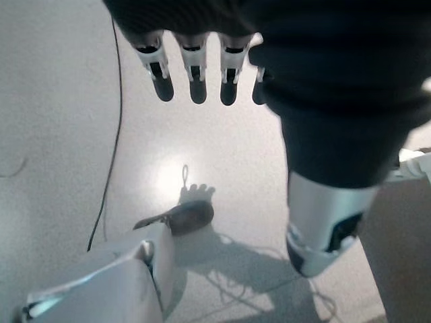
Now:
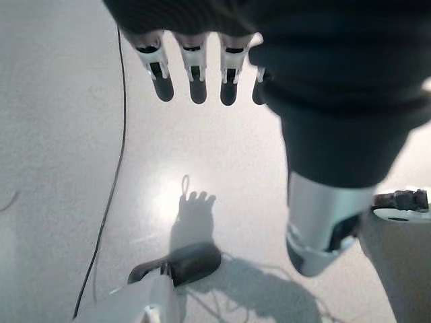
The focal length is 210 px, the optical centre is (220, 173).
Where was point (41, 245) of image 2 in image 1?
[52, 205]
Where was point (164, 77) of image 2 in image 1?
on the gripper
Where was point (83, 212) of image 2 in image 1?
[87, 176]
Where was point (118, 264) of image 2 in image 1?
[122, 220]
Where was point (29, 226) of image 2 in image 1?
[40, 188]
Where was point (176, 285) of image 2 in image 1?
[174, 234]
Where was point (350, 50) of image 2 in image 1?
on the gripper
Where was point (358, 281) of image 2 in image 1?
hidden
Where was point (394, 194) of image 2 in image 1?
hidden
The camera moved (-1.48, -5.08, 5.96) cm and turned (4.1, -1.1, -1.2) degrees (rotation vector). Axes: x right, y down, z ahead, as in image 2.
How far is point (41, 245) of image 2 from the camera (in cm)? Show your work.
Match in image 1: (52, 205)
Lens distortion: small
Corrected for the turn = (52, 205) rotated by (-4.1, 1.1, 1.2) degrees = (56, 216)
Parallax in y = 216 − 245 = -29 px
Pixels from centre = 216 − 173 = 43 px
Depth = (focal length × move down − pixels from centre × move ahead) ÷ parallax = (210 × (-5.08) − 43 × 5.96) ÷ (-29) = (-1066.8 − 256.28) ÷ (-29) = -1323.08 ÷ (-29) = 45.6 cm
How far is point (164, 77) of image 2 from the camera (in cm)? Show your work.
Match in image 1: it moves with the camera, so can't triangulate
Estimated depth ≈ 15.2 cm
